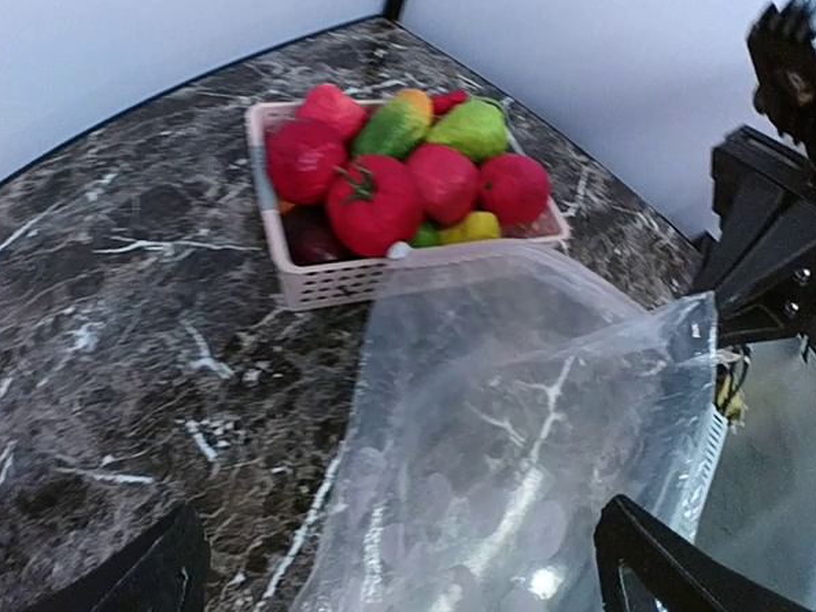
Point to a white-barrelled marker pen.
I'd need a view that shows the white-barrelled marker pen, and this one doesn't.
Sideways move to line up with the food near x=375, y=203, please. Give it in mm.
Roughly 17 mm to the left for the food near x=375, y=203.
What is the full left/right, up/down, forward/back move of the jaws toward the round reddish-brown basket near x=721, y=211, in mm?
I don't see the round reddish-brown basket anywhere in the frame.
